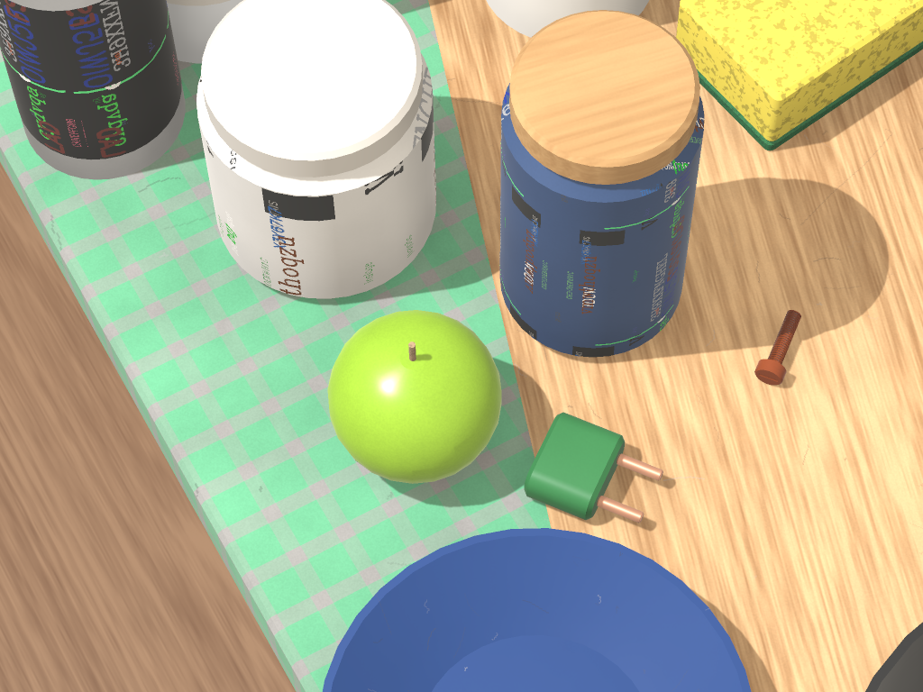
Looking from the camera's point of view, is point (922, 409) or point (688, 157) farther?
point (922, 409)

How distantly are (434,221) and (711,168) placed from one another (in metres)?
0.12

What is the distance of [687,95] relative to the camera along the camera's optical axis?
2.811 feet

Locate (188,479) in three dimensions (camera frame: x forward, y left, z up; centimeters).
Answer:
(94.3, 10.3, -5.1)

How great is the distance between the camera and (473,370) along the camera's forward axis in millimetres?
903

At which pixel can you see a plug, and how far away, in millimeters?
(581, 468), 923 millimeters

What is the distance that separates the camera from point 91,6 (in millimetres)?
909

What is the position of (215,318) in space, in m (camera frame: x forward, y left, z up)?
(0.975, 0.096, 0.011)

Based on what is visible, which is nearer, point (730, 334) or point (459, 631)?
point (459, 631)

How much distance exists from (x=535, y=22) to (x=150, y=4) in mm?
174

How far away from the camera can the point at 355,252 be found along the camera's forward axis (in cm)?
94.6

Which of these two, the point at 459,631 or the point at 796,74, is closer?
the point at 459,631

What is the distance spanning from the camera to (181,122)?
1.02 meters

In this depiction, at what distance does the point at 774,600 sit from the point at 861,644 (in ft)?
0.12

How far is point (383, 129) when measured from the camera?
0.90 metres

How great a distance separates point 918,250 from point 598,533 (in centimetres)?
17.9

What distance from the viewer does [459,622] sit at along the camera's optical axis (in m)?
0.90

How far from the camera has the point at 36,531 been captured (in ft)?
5.24
